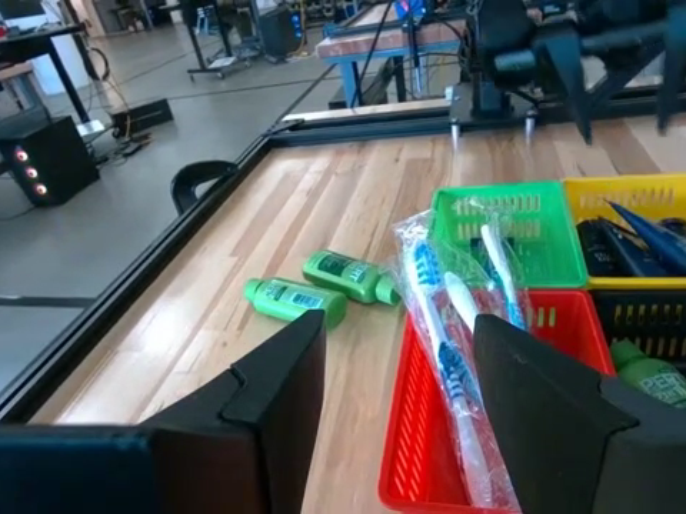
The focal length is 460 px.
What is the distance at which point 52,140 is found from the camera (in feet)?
10.95

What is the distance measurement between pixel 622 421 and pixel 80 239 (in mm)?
3218

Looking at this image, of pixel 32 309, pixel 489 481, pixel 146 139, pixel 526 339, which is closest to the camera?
pixel 526 339

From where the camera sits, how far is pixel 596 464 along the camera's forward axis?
0.06m

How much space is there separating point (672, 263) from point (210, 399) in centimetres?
35.8

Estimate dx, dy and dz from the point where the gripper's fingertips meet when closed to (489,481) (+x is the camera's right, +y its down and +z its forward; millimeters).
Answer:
(60, 94, 121)

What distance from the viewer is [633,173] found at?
1.693ft

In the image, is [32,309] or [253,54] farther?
[253,54]

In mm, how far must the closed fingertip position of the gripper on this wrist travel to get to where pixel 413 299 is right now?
180

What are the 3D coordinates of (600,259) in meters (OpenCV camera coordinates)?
(0.206, 0.002, 0.361)

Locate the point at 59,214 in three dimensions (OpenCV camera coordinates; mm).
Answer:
(-1940, -288, 3221)

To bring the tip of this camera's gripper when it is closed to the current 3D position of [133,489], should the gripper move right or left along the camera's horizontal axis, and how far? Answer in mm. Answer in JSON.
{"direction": "left", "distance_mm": 30}

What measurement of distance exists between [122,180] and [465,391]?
12.548 ft

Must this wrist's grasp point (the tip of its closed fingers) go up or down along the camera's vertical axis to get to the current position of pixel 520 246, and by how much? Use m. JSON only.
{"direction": "up", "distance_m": 0.030}

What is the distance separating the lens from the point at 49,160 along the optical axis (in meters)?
3.32

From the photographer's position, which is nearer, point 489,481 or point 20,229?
point 489,481

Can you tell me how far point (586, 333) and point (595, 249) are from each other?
0.428 feet

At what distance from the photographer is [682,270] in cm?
31.2

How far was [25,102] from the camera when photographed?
3.72 m

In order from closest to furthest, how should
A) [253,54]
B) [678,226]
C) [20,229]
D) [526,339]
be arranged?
[526,339] < [678,226] < [20,229] < [253,54]

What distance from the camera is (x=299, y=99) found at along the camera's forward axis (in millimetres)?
4202

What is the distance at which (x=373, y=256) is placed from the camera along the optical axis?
47.2cm

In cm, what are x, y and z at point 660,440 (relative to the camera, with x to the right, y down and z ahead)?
(3.7, 2.1, 5.1)

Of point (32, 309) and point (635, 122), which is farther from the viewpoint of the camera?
point (32, 309)

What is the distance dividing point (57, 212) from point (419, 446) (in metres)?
3.67

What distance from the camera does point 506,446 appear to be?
8.8 centimetres

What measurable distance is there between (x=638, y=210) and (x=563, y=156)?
20.6cm
